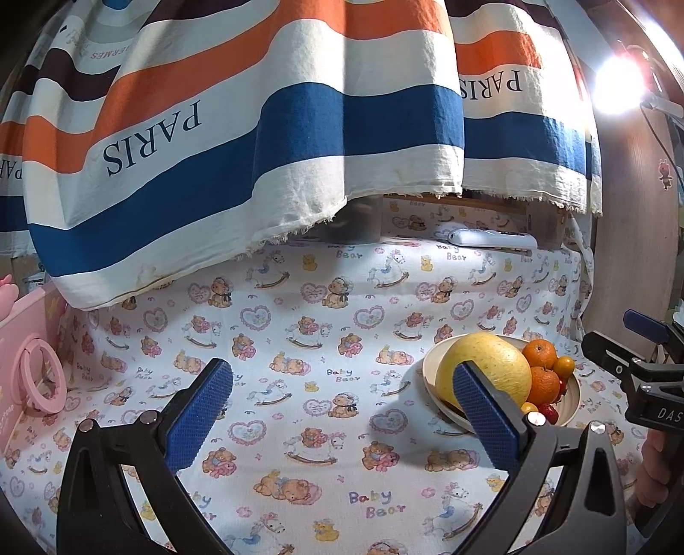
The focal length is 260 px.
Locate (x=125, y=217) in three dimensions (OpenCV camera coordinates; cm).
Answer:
(-22.0, -6.9, 19.5)

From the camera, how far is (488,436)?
67 mm

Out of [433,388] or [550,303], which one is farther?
[550,303]

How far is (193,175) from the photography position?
20.0cm

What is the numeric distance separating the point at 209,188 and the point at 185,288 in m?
0.123

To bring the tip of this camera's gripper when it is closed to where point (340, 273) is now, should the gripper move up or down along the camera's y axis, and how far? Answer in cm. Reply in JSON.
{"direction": "up", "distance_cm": 4.7}

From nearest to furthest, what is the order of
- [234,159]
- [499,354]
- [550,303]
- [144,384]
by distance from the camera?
[499,354] < [234,159] < [144,384] < [550,303]

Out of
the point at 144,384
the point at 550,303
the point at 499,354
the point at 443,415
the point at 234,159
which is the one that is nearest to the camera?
the point at 499,354

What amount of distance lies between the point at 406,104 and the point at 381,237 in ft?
0.617

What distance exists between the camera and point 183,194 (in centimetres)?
20.1

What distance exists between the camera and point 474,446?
0.176m

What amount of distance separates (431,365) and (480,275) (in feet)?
0.440

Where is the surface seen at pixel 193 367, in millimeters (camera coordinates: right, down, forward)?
(-186, 104, 283)

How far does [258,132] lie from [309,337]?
0.225m

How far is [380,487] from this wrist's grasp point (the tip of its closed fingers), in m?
0.121

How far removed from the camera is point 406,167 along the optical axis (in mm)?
224

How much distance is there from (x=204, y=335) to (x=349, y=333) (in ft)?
0.587

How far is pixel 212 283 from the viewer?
0.877 ft

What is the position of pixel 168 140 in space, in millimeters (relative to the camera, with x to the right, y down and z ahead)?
(-172, -145, 192)

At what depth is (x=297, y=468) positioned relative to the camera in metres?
0.167

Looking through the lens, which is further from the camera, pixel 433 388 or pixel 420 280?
pixel 420 280

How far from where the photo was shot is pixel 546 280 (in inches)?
13.10

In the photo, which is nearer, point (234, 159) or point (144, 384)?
point (234, 159)

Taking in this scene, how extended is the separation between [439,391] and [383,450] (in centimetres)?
6.9

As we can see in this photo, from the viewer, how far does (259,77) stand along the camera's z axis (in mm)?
171

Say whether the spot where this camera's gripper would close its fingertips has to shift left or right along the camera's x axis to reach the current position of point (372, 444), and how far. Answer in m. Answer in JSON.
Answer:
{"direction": "right", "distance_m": 0.028}

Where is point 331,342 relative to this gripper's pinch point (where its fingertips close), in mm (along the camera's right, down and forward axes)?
(-11, 35, 182)
